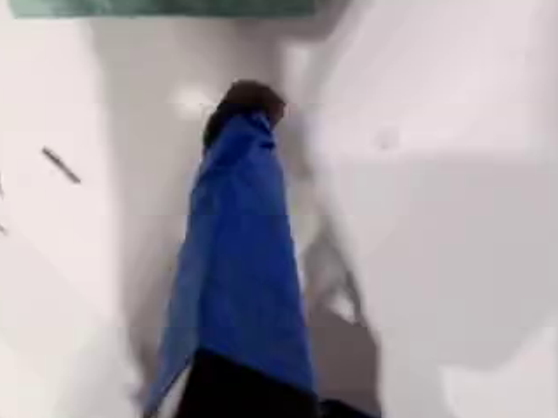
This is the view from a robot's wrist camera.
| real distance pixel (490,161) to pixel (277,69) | 5.9 cm |
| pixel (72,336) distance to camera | 28.1 cm |
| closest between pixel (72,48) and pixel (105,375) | pixel (72,48) |
